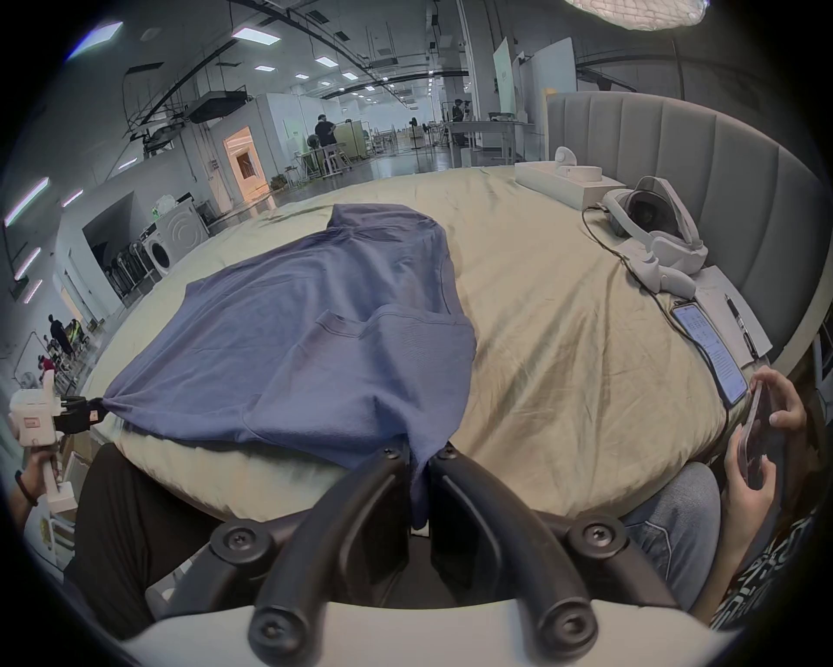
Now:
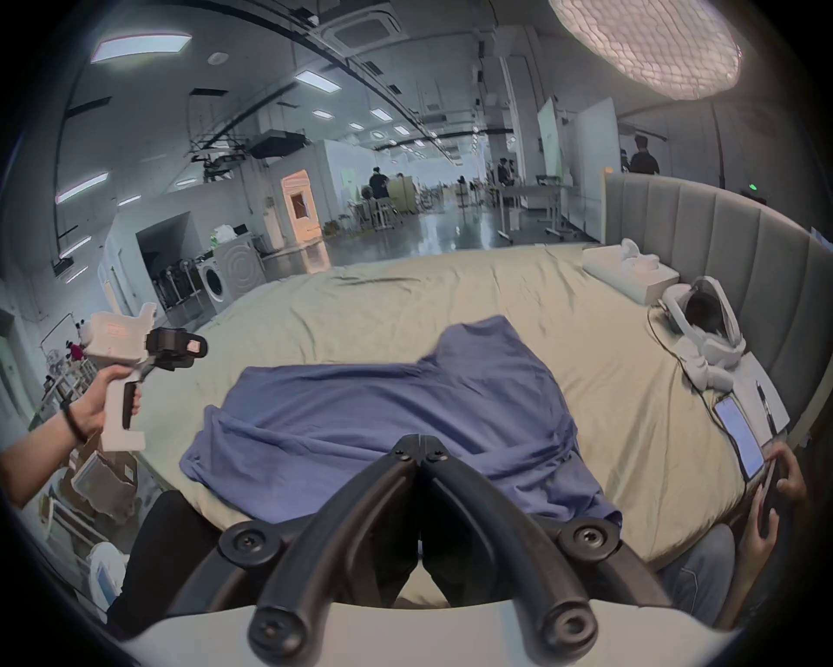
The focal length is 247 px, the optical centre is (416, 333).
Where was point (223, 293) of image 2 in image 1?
[170, 264]
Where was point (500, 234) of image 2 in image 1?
hidden
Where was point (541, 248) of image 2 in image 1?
[475, 169]
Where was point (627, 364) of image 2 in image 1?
[551, 256]
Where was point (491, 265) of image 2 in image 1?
[416, 184]
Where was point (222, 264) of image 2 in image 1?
[166, 235]
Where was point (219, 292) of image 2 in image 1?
[167, 265]
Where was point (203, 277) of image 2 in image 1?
[150, 254]
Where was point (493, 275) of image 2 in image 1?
[414, 191]
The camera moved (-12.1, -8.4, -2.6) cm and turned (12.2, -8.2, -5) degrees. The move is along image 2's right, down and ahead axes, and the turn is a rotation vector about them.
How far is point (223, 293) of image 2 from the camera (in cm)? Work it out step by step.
Same point in image 1: (170, 264)
Lens distortion: too large to triangulate
Depth: about 224.2 cm
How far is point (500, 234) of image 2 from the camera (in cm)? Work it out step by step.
Same point in image 1: hidden, so can't triangulate
Depth: about 320.3 cm
